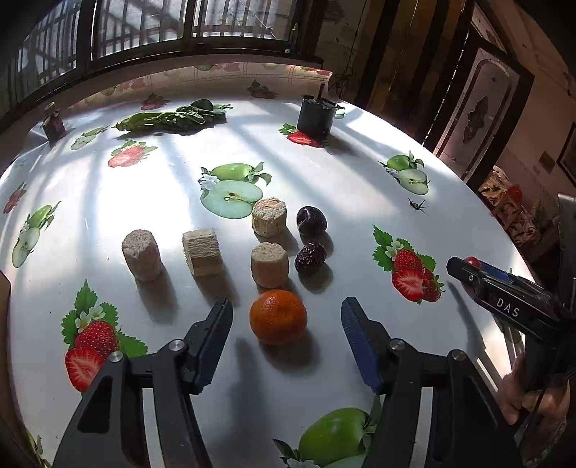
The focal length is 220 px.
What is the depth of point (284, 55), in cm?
88.2
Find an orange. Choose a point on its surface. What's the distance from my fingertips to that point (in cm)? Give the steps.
Where the fingertips would meet: pixel (286, 300), depth ≈ 13.1 cm
Orange: pixel (279, 317), depth ≈ 11.3 cm
Forward = object depth − fingertip depth = 11.3 − 13.1 = -1.8 cm
Right of the fingertips ≈ -0.4 cm
Down from the fingertips ≈ 0.5 cm
Distance = √(forward² + right² + down²) = √((-1.8)² + (-0.4)² + 0.5²) = 1.9 cm
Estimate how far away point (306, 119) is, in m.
0.315
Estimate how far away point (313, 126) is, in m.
0.316
